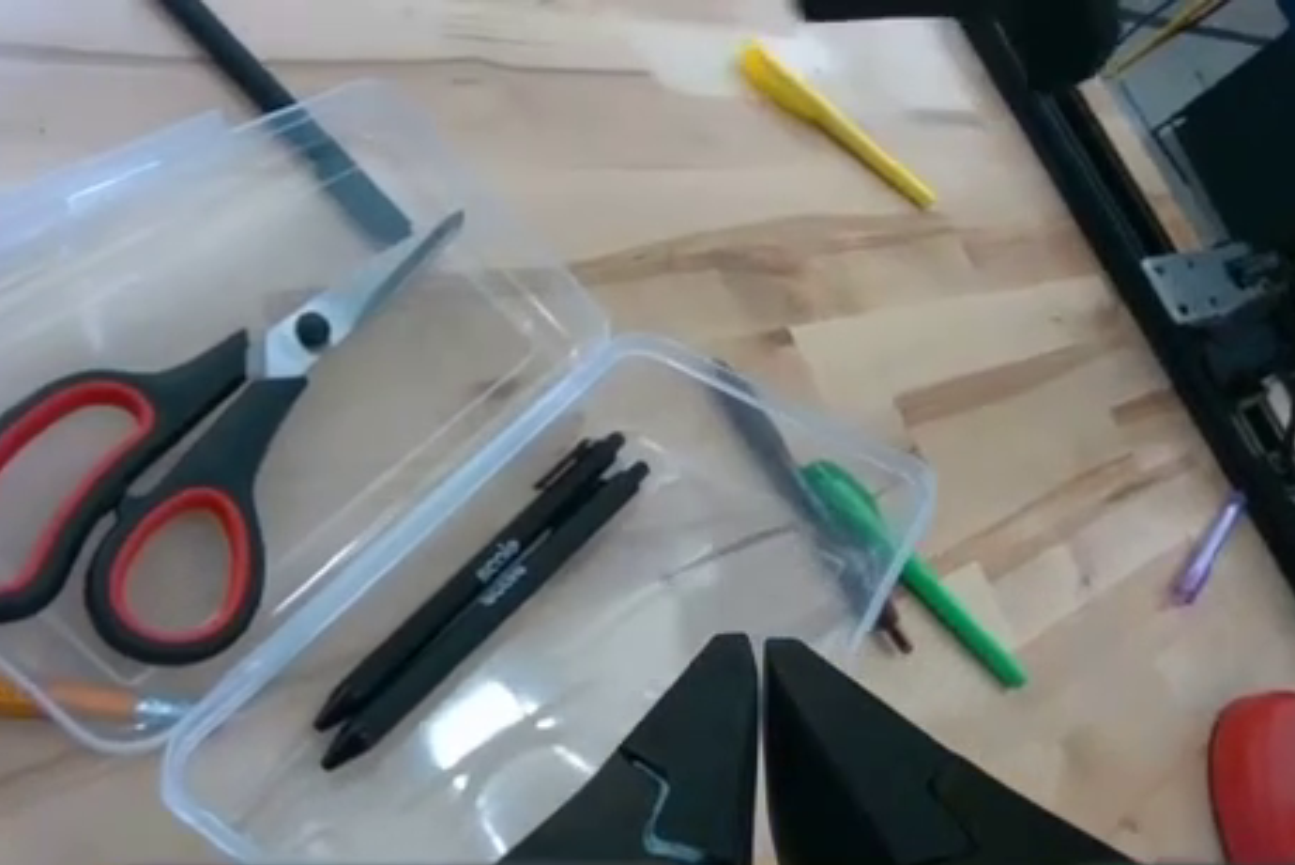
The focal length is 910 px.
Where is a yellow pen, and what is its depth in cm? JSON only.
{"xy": [769, 74], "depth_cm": 49.1}
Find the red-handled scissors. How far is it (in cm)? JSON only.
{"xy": [175, 395], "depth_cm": 25.1}
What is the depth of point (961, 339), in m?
0.500
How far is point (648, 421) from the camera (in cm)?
36.0
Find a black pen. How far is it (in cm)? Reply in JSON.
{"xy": [527, 576], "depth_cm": 29.6}
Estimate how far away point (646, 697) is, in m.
0.311
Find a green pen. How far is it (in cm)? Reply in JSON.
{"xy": [831, 483], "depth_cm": 39.0}
